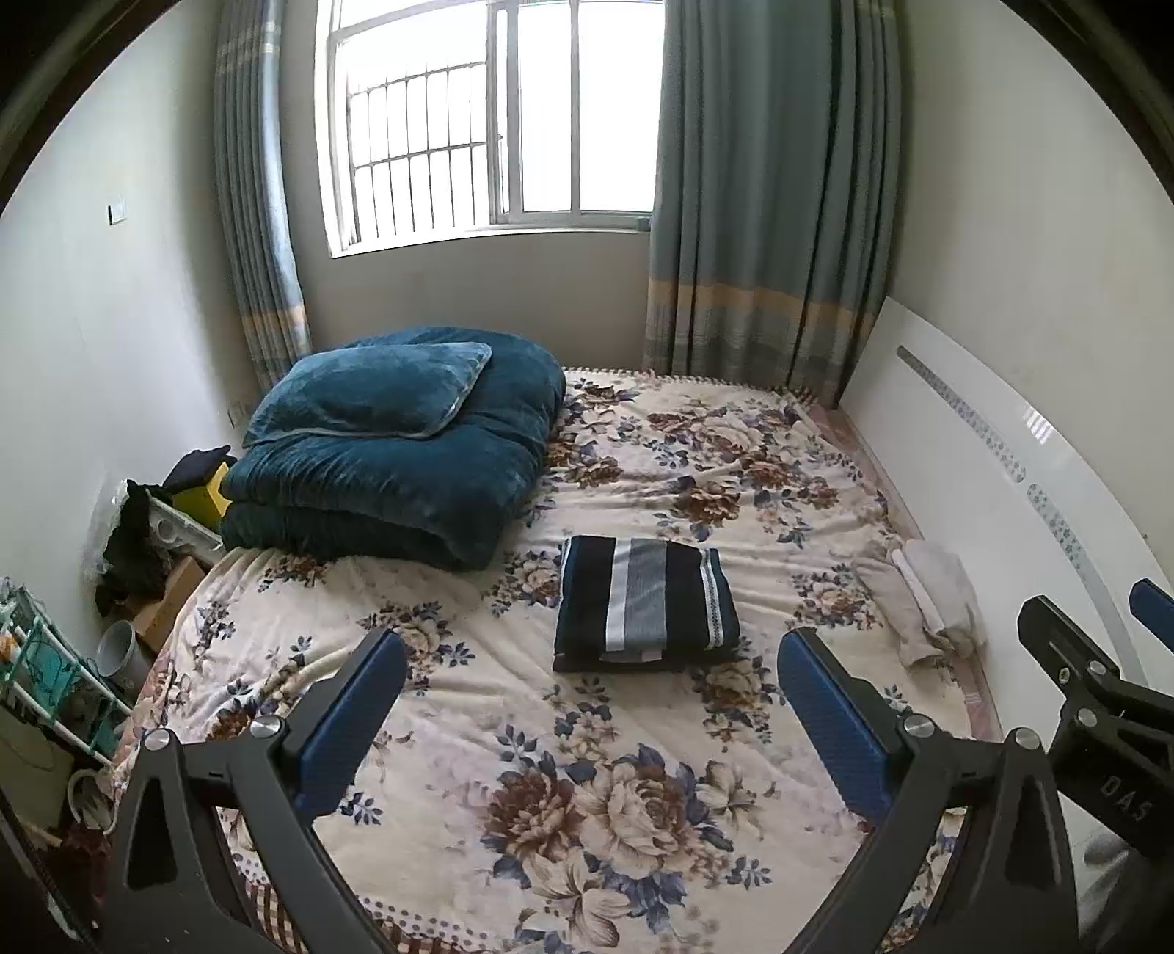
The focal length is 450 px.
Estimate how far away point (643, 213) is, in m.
1.365
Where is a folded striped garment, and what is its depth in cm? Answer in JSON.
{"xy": [646, 604], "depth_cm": 70.6}
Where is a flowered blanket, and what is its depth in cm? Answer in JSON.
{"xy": [588, 771], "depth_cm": 56.1}
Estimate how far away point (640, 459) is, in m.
1.098
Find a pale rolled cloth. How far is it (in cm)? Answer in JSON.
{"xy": [932, 588], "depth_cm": 68.6}
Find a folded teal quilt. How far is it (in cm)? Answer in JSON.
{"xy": [389, 470], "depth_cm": 76.4}
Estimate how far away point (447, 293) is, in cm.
152.8
